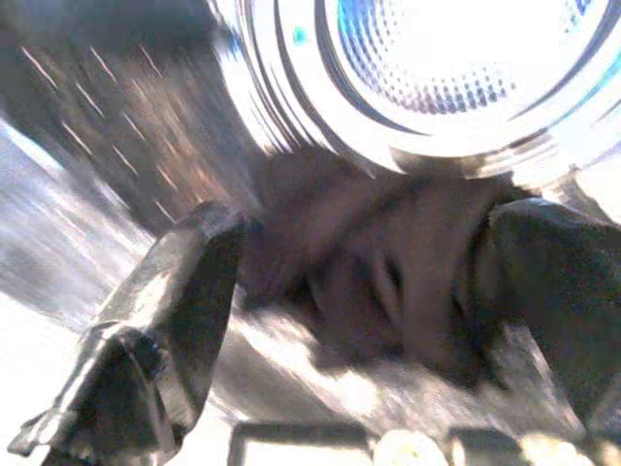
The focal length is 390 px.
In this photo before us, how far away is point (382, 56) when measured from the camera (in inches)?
20.76

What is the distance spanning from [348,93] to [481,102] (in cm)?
17.4

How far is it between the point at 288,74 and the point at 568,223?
0.524m

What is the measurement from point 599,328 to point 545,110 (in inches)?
19.38

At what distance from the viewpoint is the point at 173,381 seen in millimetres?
61

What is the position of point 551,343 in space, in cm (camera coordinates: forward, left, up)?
(7.8, -4.8, -2.2)

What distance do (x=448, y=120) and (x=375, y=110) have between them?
100 millimetres

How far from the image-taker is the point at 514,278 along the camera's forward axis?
0.091 metres

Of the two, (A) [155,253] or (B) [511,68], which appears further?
(B) [511,68]

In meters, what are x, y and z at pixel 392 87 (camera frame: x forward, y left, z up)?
(0.533, -0.111, 0.195)

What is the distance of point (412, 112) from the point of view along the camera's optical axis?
531 mm

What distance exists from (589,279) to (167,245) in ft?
0.239

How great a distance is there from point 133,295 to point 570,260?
76 millimetres

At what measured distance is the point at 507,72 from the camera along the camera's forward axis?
47.3 cm

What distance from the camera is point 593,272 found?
66 millimetres

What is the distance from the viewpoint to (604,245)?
0.067 meters

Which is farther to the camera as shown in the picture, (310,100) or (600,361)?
(310,100)

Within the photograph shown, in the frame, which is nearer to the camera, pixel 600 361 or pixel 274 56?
pixel 600 361

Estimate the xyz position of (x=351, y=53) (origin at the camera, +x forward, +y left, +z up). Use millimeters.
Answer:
(539, -56, 244)

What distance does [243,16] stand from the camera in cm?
52.1

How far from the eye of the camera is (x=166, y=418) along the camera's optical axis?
6.3 cm
